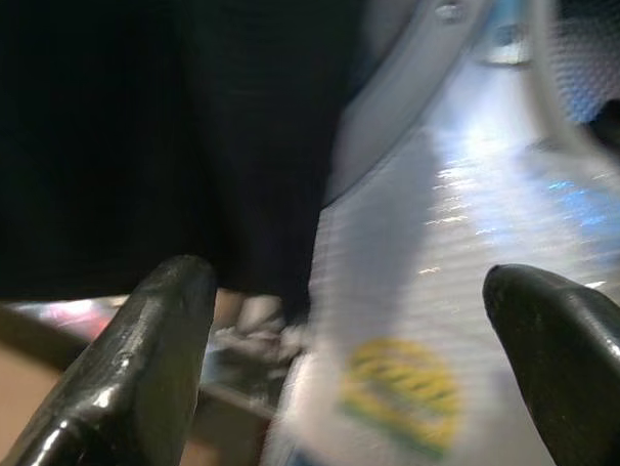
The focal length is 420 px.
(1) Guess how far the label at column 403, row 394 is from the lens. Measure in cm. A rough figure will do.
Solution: around 22cm
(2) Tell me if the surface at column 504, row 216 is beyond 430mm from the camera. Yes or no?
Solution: no
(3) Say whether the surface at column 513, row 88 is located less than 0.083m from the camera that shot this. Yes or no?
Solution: no
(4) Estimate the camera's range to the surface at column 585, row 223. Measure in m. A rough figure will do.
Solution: around 0.18m
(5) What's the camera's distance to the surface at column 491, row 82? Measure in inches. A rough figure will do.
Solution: around 7in
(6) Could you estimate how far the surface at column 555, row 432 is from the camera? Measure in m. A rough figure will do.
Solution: around 0.07m
